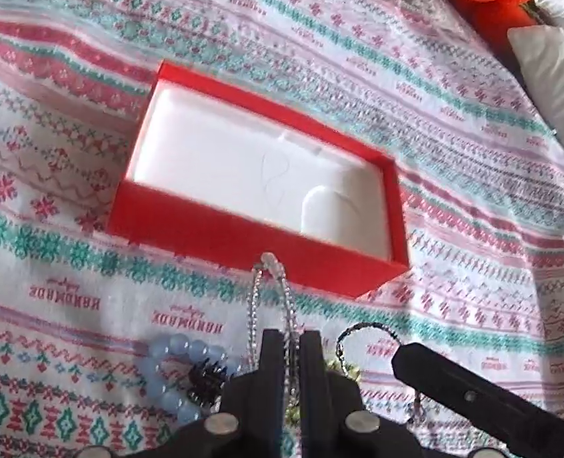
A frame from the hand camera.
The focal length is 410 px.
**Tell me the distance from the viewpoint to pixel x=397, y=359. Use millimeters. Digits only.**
168

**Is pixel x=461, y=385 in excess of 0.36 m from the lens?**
No.

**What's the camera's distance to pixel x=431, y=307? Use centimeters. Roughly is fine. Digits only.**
31

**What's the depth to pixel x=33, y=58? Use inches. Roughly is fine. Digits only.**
9

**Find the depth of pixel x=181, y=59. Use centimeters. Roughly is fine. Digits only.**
29

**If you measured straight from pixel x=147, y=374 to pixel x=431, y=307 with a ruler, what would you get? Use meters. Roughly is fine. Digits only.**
0.23

